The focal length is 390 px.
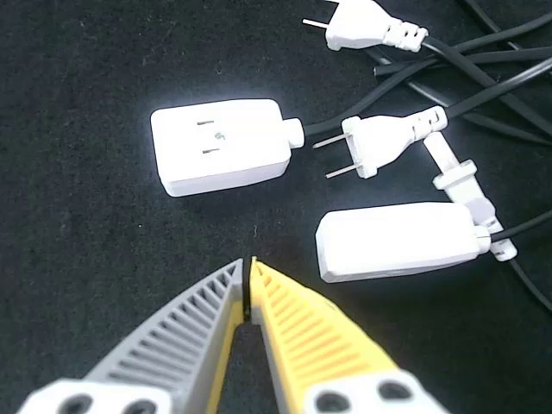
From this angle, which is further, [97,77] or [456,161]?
[97,77]

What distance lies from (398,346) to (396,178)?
0.210 ft

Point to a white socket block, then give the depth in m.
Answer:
[219,153], 0.143 m

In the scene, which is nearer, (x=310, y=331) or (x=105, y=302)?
(x=310, y=331)

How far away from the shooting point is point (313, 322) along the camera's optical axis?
3.77 inches

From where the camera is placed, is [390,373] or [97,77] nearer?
[390,373]

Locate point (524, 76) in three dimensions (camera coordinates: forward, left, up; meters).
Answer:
(0.145, -0.096, 0.046)

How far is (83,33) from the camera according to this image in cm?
18.2

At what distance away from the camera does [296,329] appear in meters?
0.095

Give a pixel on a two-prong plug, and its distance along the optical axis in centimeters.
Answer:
[379,149], 14.9 centimeters

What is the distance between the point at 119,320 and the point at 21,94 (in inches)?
4.34

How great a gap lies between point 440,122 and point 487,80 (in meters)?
0.027

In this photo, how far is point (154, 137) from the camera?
0.144 meters

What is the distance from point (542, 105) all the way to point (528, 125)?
0.040ft

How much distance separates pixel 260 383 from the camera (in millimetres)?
141

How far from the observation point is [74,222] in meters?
0.159

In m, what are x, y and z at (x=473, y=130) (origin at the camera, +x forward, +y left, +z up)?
(0.163, -0.086, 0.029)

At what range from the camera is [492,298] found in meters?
0.146

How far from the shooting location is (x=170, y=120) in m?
0.144
